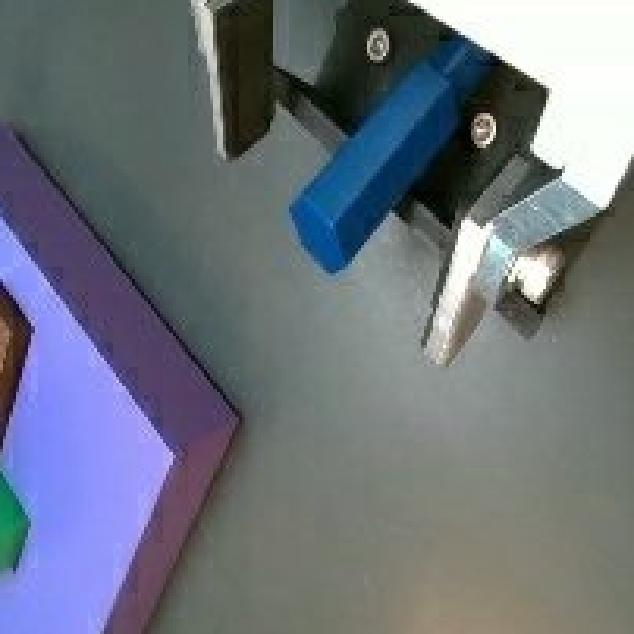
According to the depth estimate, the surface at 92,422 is 23 cm from the camera.
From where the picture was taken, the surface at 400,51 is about 20 cm away.
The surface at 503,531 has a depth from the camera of 21 cm.
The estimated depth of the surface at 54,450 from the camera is 25 cm.
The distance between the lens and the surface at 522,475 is 20 cm.
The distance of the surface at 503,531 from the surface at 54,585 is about 23 cm.
